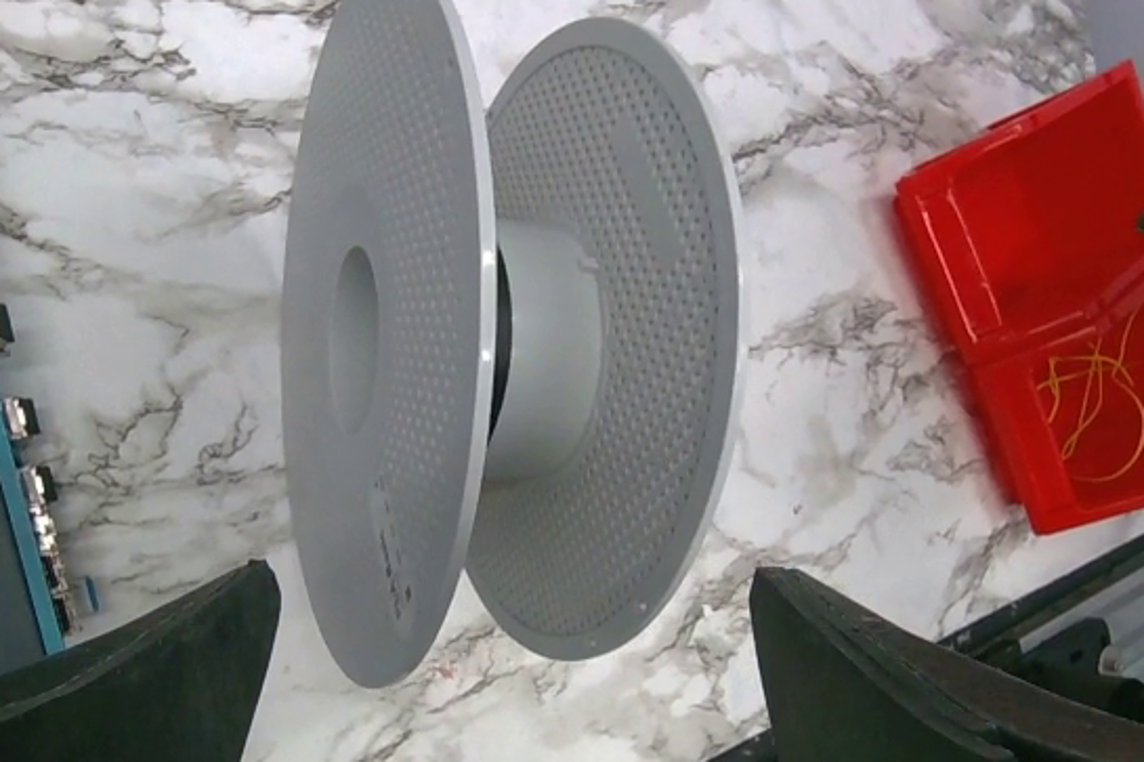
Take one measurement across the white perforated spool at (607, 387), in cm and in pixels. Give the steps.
True size: about 17.5 cm
Edges: (595, 653), (625, 24)
Size in pixels = sqrt((625 - 595)^2 + (653 - 24)^2) = 630 px
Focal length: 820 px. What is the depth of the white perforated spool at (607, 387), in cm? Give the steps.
Distance = focal length * true size / size in pixels = 820 * 17.5 / 630 = 22.8 cm
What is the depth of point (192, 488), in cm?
31.1
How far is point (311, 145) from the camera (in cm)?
27.3
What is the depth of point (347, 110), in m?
0.232
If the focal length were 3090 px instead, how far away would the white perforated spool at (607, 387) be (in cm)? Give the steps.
Distance = focal length * true size / size in pixels = 3090 * 17.5 / 630 = 85.8 cm
